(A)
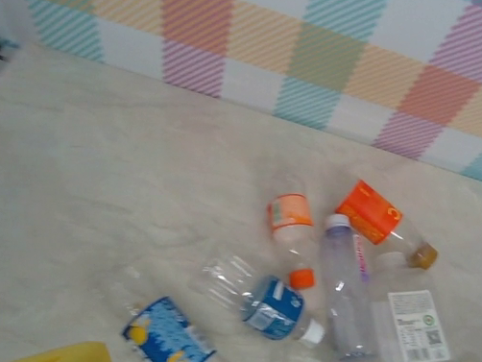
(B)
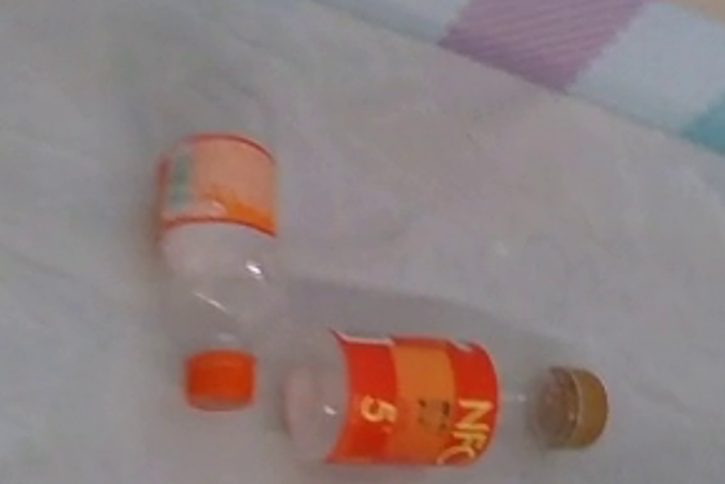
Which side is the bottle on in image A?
Right

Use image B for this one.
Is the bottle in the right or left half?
Left

